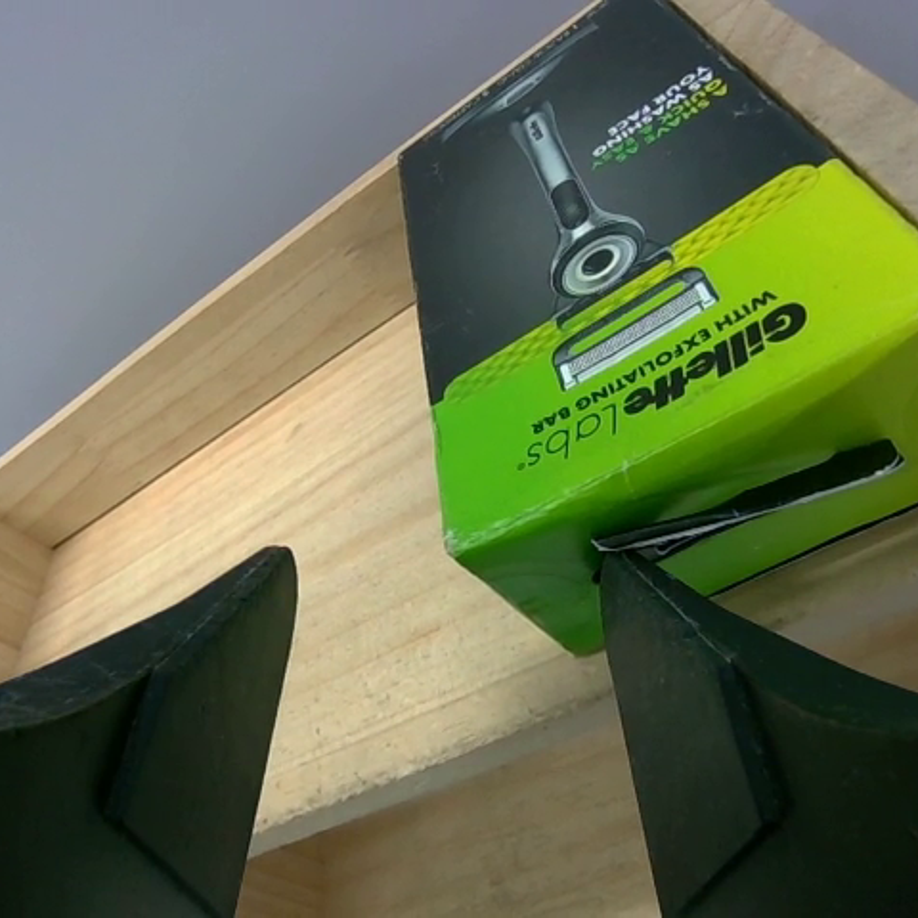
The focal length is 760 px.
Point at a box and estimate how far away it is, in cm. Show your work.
Position in the image: (702, 358)
Endpoints: (433, 401), (881, 198)
Size in pixels = √((881 - 433)² + (401 - 198)²) = 492 px
Actual size ≈ 9.4 cm
Depth = focal length · actual size / size in pixels = 760 · 9.4 / 492 = 14.5 cm
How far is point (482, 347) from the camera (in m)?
0.172
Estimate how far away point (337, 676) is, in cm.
21.8
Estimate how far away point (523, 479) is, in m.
0.141
